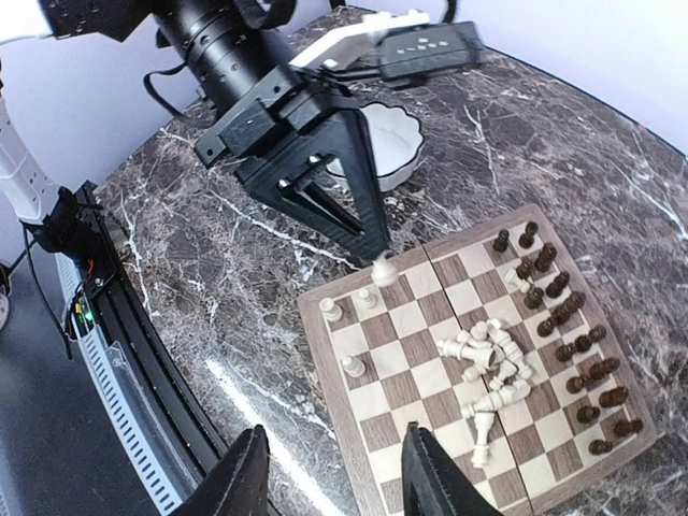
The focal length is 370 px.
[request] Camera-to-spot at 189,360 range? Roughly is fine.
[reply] ~16 inches.
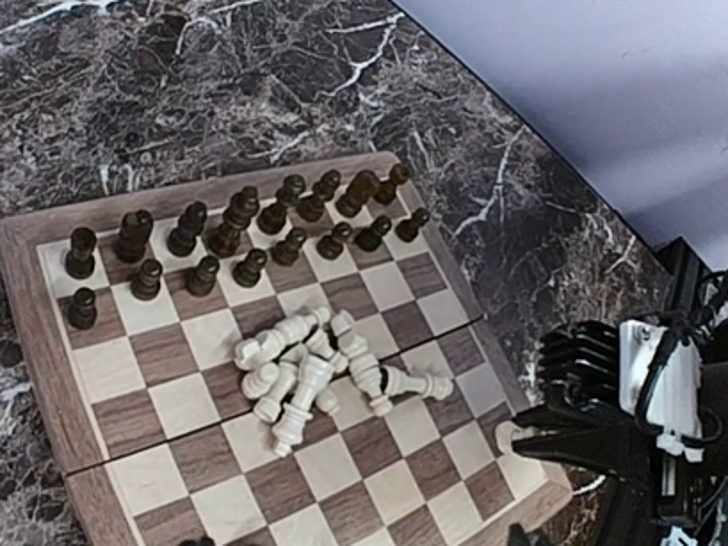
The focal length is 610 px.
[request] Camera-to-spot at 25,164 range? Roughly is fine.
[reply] ~13 inches.
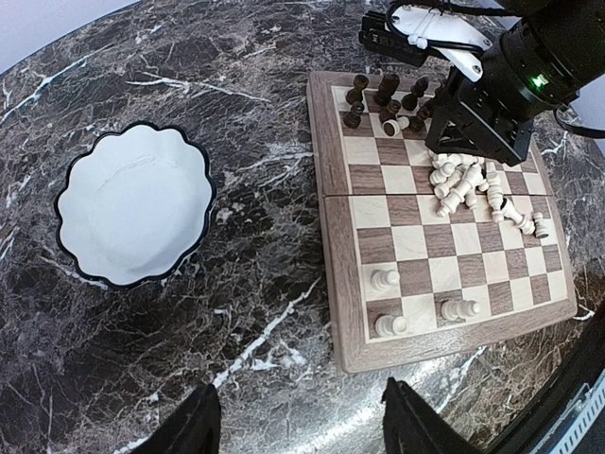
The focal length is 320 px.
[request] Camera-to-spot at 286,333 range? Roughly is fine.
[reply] ~10 inches.
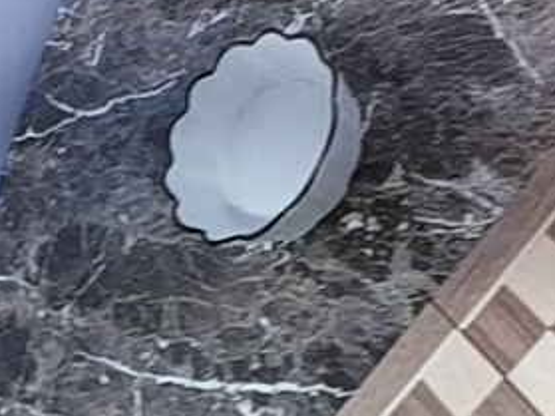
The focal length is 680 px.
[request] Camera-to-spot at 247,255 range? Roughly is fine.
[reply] ~17 inches.
